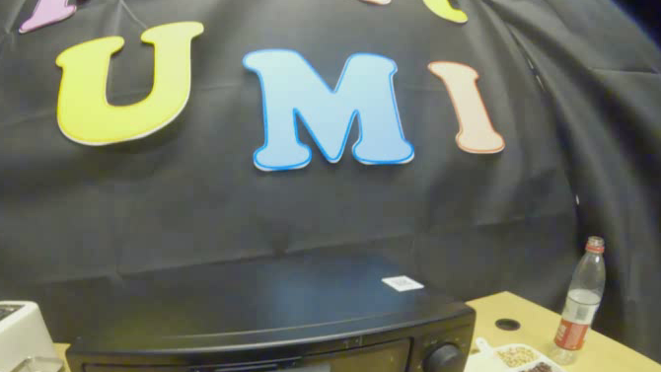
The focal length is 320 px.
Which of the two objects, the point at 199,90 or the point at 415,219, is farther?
the point at 415,219

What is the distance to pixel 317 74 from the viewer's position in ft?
2.212

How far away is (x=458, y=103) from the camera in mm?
778

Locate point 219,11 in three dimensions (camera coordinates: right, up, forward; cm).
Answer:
(-22.6, 49.9, 62.7)

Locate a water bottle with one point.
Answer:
(580, 299)

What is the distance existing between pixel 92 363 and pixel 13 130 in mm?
654

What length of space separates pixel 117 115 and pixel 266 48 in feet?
1.180

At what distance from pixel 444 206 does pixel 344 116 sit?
0.317m

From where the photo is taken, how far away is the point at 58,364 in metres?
0.251

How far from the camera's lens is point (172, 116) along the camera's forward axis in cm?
56.0

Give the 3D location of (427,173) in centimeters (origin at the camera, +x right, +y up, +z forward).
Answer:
(22.5, 4.0, 70.9)

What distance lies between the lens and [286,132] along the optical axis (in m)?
0.632

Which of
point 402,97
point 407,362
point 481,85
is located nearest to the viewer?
point 407,362

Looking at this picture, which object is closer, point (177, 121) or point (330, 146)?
point (177, 121)

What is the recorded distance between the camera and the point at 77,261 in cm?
46.7

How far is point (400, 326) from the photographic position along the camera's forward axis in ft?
0.717

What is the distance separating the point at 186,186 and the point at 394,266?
1.360ft

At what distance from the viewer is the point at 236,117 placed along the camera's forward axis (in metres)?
0.606
